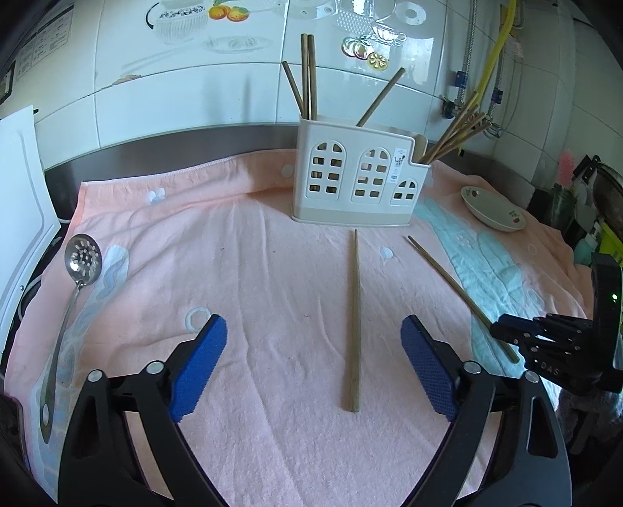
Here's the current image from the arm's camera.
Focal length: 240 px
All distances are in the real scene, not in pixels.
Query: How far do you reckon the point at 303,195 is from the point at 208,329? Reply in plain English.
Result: The distance from the point at 303,195 to the point at 208,329 is 0.254 meters.
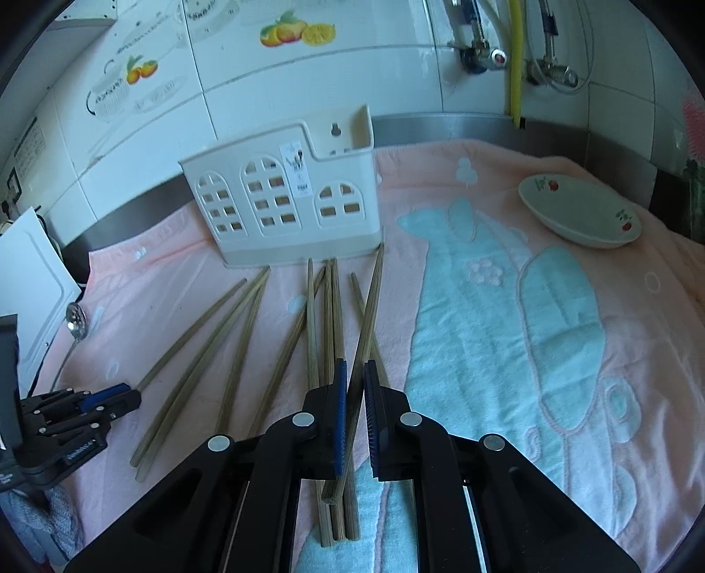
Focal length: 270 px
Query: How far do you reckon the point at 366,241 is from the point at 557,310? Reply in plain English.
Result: The distance from the point at 366,241 to the point at 557,310 is 0.190 meters.
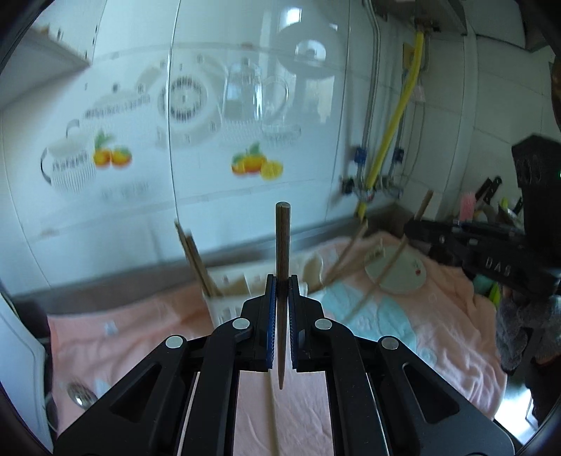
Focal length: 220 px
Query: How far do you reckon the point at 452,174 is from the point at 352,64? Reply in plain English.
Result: The distance from the point at 452,174 to the point at 352,64 is 0.431 meters.
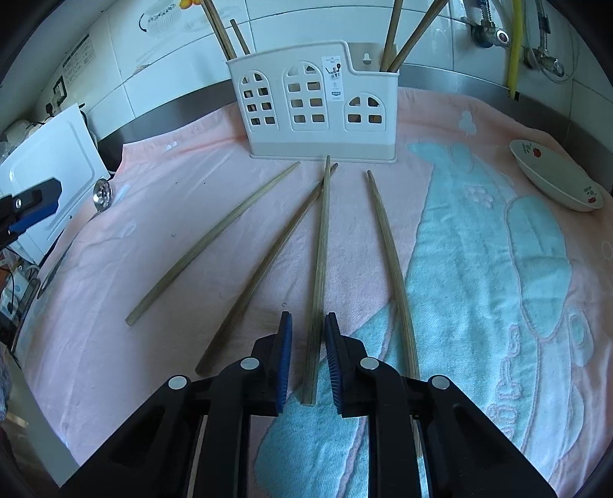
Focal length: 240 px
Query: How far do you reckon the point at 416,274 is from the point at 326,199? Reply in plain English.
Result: The distance from the point at 416,274 to the point at 326,199 is 0.104 meters.
